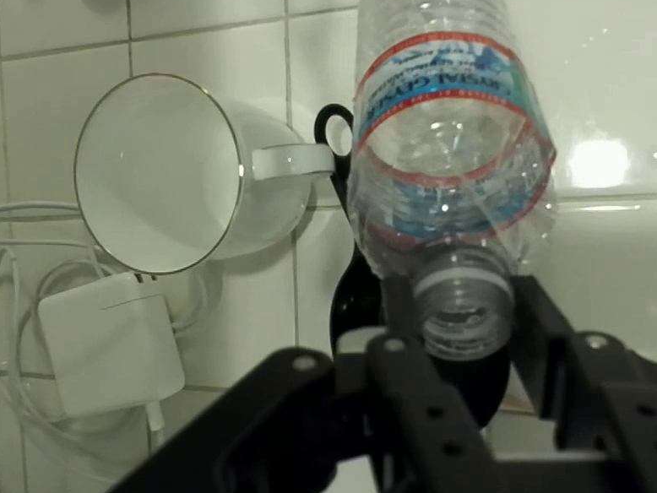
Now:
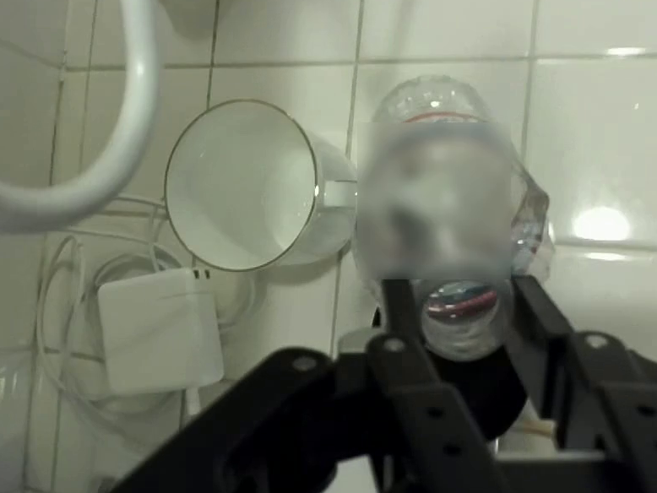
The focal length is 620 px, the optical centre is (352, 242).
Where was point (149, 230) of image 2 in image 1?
[87, 232]
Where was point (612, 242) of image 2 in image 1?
[590, 192]
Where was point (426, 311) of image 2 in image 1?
moved
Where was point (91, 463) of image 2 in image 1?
[64, 484]
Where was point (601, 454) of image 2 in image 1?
on the gripper
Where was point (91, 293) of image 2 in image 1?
[35, 308]
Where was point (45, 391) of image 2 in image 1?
[6, 414]
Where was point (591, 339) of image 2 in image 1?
on the gripper
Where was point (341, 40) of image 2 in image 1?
out of view
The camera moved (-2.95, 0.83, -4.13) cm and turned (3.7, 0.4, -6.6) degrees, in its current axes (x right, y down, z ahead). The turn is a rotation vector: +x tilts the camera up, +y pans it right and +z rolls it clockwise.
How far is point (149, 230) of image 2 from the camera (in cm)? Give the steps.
Same point in image 1: (87, 232)
Lens distortion: small
Corrected for the turn = (87, 232) rotated by (-3.7, -0.4, 6.6) degrees = (83, 241)
Parallax in x = 83 - 149 = -66 px
Pixels from centre = 83 - 352 = -269 px
Depth = (focal length × move right - pixels from centre × move ahead) / parallax = (620 × (-2.95) - (-269) × (-4.13)) / (-66) = (-1829 - 1110.97) / (-66) = -2939.97 / (-66) = 44.5 cm
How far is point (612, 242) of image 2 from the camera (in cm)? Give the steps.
Same point in image 1: (590, 192)
Lens distortion: small
Corrected for the turn = (590, 192) rotated by (-3.7, -0.4, 6.6) degrees = (587, 259)
Parallax in x = 587 - 612 = -25 px
Pixels from centre = 587 - 352 = 235 px
Depth = (focal length × move right - pixels from centre × move ahead) / parallax = (620 × (-2.95) - 235 × (-4.13)) / (-25) = (-1829 - (-970.55)) / (-25) = -858.45 / (-25) = 34.3 cm
